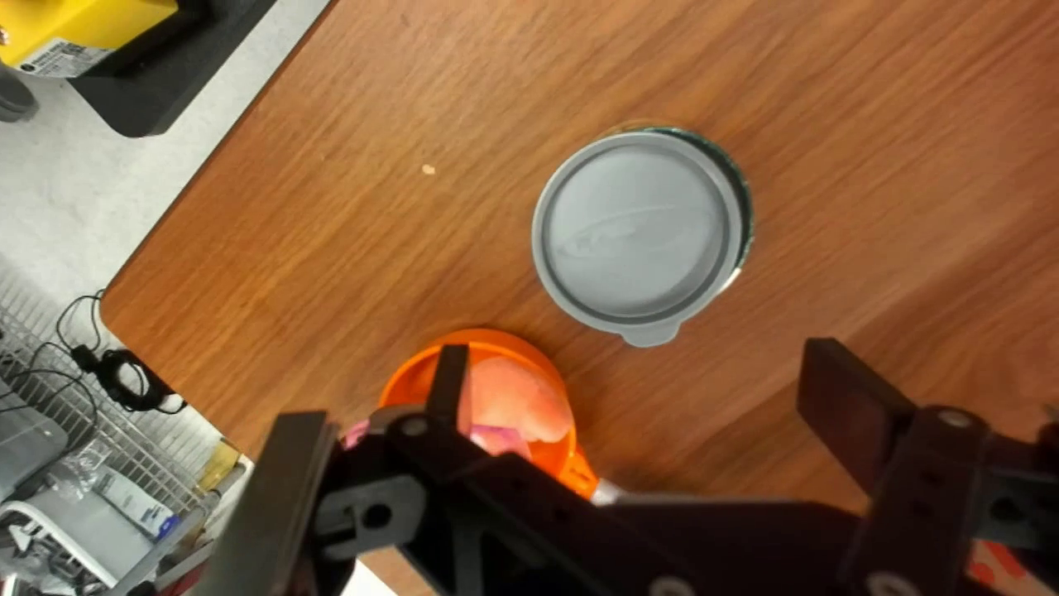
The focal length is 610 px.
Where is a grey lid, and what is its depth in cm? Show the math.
Location: (637, 233)
Edge pixels: (558, 306), (723, 152)
Size in the image = √((723 - 558)² + (306 - 152)²) = 226 px
Physical size ≈ 7.1 cm
Distance from the camera = focal length × physical size / size in the image = 610 × 7.1 / 226 = 19.2 cm
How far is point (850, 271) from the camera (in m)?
0.248
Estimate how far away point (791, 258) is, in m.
0.250
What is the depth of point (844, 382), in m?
0.136
